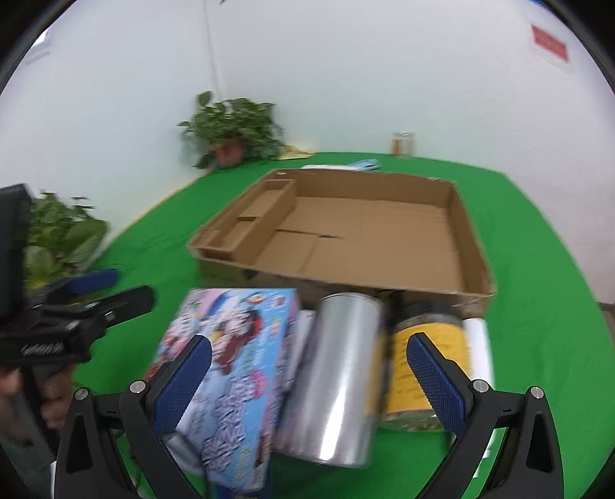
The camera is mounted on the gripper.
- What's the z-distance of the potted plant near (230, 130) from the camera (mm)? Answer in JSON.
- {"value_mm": 1000}
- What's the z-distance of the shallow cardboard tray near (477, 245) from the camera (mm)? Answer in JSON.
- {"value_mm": 314}
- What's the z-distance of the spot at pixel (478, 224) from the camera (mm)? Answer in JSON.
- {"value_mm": 488}
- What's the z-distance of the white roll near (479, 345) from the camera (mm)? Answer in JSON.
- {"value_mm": 217}
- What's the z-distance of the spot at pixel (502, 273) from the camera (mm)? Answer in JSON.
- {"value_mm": 350}
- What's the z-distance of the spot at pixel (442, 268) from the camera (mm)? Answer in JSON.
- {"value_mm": 384}
